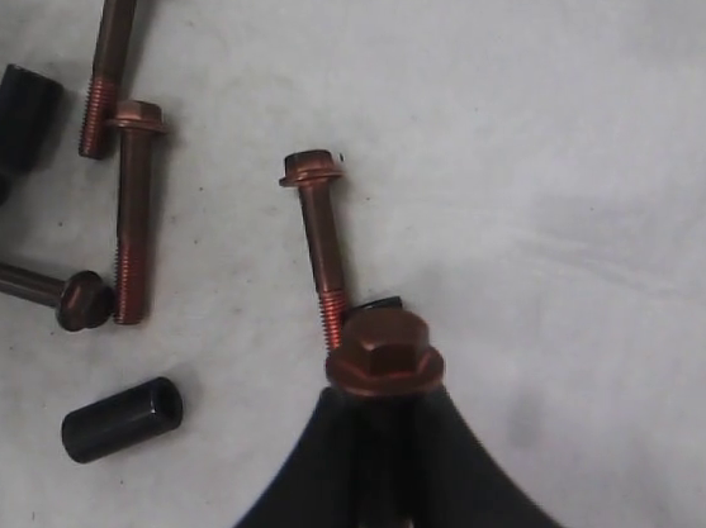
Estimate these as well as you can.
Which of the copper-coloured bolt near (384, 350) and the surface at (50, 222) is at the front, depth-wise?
The copper-coloured bolt near (384, 350).
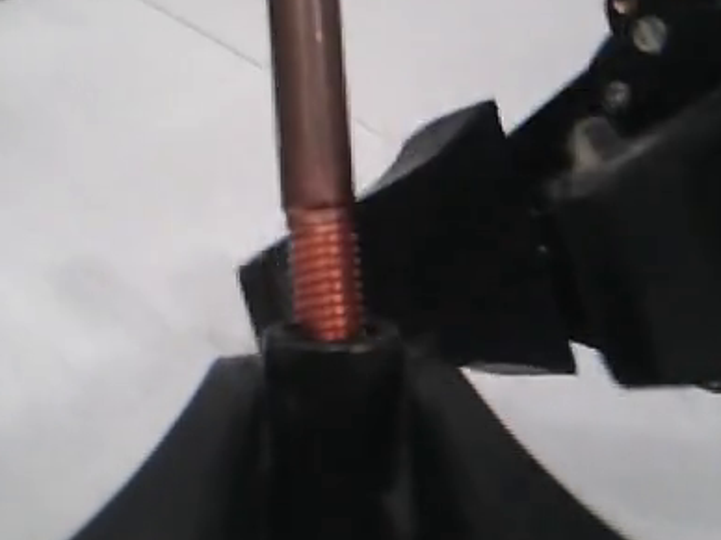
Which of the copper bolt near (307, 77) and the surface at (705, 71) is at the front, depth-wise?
The copper bolt near (307, 77).
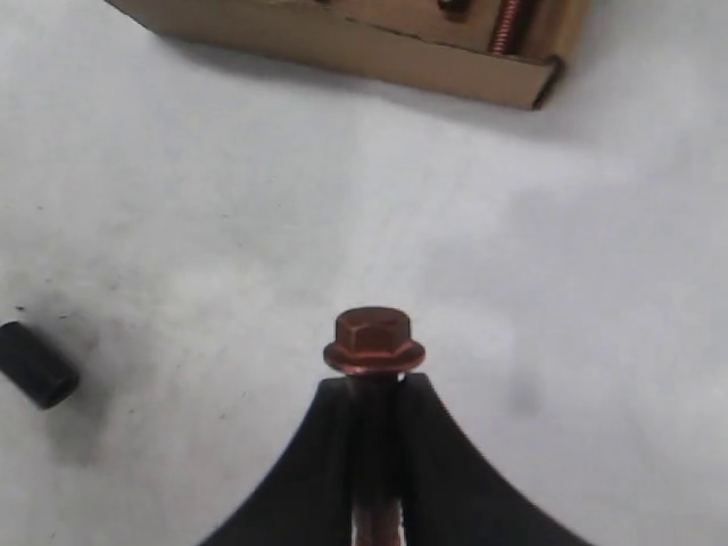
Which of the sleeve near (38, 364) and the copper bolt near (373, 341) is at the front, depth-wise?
The copper bolt.
